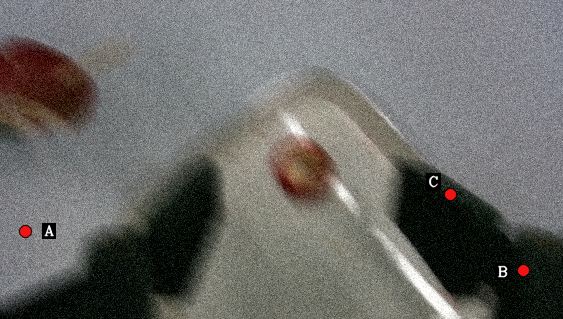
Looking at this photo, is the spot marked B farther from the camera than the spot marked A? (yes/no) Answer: no
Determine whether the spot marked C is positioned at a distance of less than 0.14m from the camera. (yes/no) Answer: yes
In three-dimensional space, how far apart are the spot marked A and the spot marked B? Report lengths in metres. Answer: 0.229m
